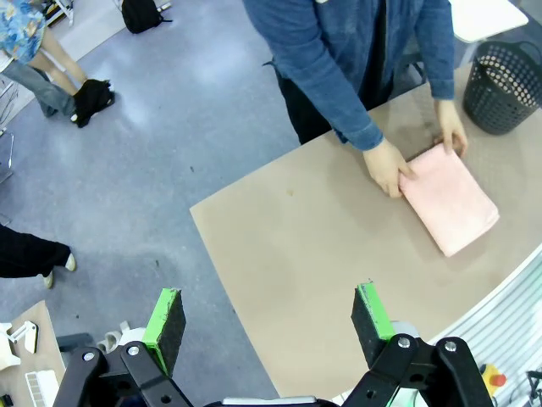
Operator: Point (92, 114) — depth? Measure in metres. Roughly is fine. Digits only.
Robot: 2.23
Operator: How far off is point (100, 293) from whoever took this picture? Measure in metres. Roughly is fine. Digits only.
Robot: 1.72
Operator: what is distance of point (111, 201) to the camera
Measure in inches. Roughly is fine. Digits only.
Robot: 75
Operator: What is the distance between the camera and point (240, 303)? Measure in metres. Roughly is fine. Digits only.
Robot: 0.71
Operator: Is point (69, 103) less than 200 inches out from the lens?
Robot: yes
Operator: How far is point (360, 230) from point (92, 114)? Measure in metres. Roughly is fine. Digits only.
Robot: 2.44
